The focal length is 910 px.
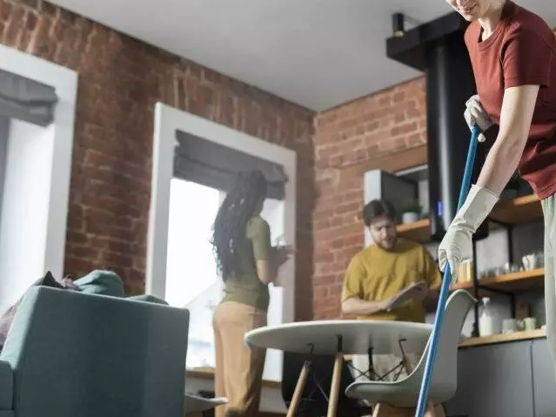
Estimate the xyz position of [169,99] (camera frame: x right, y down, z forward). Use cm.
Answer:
(-70, -70, 586)

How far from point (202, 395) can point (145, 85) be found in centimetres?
207

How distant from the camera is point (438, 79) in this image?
5.20 meters

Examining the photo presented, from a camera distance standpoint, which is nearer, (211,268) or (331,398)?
(331,398)

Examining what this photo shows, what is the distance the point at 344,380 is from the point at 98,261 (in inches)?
68.6

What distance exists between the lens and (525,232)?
17.6 ft

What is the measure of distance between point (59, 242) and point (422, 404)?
11.1 ft

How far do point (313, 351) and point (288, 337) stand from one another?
0.95 ft

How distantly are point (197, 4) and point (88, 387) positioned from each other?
120 inches

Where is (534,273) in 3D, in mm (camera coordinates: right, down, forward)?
(1348, 343, 4816)

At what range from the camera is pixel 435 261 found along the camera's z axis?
16.5 feet

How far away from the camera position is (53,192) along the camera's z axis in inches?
198

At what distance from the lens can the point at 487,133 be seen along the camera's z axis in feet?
8.74

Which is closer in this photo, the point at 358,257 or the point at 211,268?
the point at 358,257

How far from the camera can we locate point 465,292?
3.41 meters

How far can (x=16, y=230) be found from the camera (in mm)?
5070

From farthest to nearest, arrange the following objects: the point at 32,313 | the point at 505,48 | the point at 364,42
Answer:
the point at 364,42, the point at 32,313, the point at 505,48

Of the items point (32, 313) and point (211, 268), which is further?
point (211, 268)

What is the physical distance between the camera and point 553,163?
219 centimetres

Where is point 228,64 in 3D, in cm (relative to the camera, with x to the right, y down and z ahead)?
(-33, -96, 611)

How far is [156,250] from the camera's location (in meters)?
5.46

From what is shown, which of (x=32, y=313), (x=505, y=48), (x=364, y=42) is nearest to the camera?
(x=505, y=48)

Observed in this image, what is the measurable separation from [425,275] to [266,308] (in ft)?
2.72
